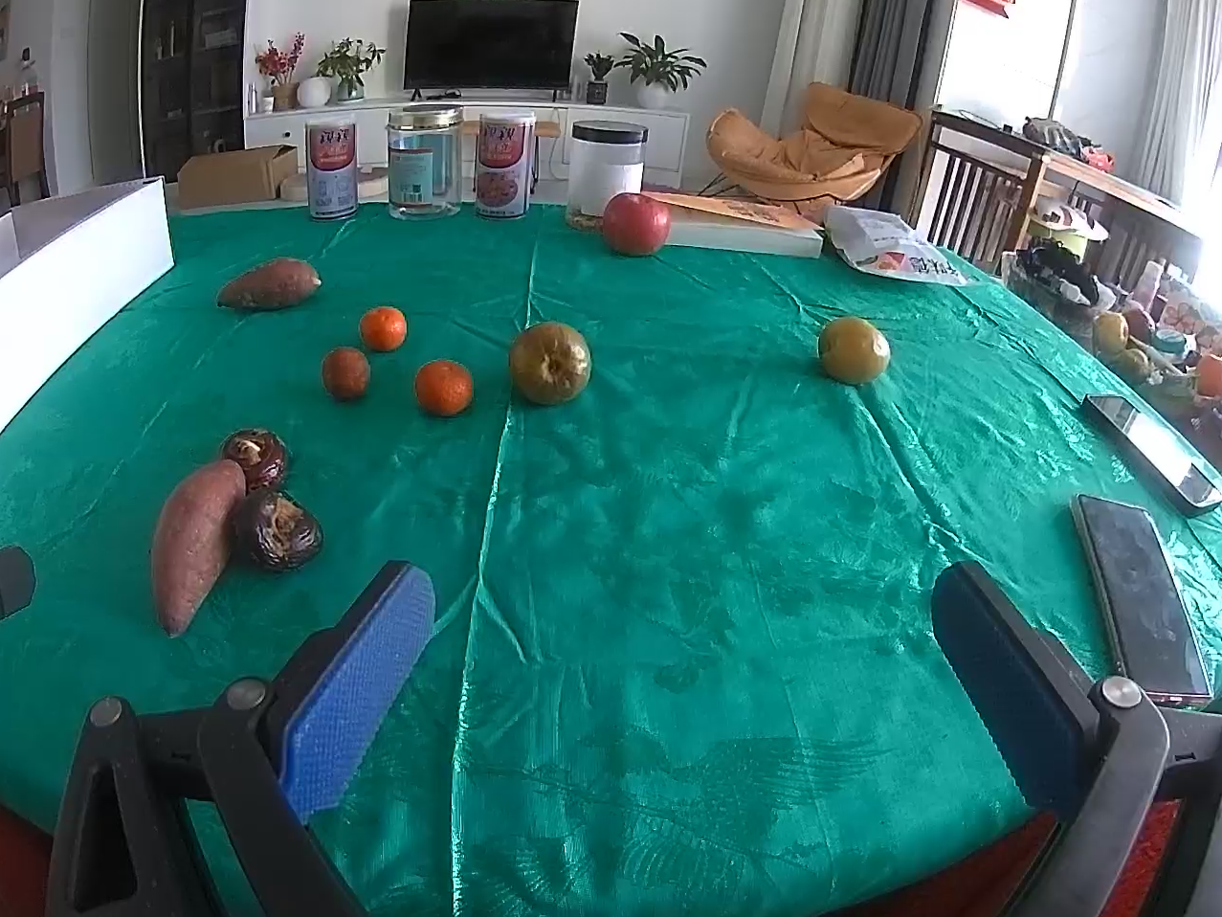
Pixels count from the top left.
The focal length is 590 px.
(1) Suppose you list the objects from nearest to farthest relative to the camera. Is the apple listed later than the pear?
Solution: yes
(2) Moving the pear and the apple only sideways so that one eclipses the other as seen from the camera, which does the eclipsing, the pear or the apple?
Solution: the pear
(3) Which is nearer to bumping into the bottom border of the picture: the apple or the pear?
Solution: the pear
